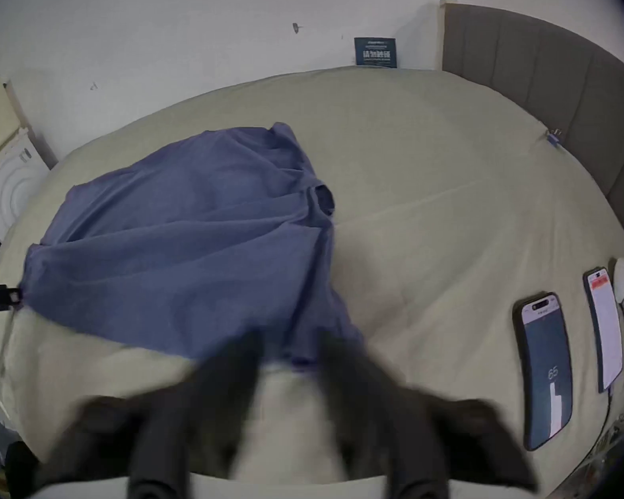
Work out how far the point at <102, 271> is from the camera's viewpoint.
18 cm
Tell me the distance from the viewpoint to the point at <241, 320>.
16 cm
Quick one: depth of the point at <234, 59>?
62 cm
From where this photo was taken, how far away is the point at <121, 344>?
16 cm
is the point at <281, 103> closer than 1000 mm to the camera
yes
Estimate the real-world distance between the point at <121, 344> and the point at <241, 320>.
14 cm
